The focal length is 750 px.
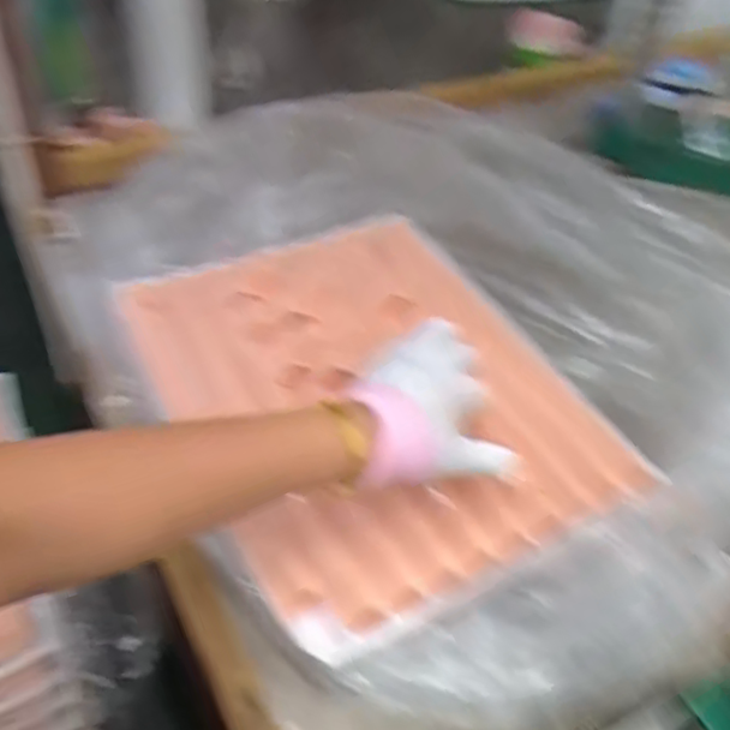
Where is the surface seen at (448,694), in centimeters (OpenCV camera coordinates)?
(5.2, 20.5, 46.5)

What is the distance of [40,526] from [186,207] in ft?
1.442

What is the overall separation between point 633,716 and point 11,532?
1.152ft

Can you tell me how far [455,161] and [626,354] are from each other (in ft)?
1.011

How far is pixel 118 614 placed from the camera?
744 millimetres

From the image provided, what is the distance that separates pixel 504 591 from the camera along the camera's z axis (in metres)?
0.489

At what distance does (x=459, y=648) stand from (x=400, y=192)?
0.521 m

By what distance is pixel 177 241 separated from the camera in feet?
2.439

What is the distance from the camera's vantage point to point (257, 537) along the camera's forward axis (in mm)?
504

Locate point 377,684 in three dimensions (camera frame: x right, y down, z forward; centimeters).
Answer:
(0.8, 19.9, 46.6)

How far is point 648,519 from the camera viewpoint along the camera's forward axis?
51.7 cm

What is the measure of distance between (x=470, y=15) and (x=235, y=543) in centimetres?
122.8

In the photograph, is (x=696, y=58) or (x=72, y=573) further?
(x=696, y=58)

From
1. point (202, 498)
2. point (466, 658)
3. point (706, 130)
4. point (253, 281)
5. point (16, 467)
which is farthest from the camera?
point (706, 130)

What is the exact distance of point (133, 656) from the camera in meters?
0.733

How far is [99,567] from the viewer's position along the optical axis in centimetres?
38.1

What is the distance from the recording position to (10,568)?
1.157ft

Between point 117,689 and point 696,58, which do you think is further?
point 696,58

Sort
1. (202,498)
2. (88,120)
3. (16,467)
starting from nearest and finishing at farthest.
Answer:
(16,467)
(202,498)
(88,120)

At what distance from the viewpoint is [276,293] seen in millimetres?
682

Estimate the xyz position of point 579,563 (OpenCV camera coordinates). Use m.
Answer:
(0.144, 0.133, 0.503)

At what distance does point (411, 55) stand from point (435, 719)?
1.222 metres

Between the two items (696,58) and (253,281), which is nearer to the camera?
(253,281)
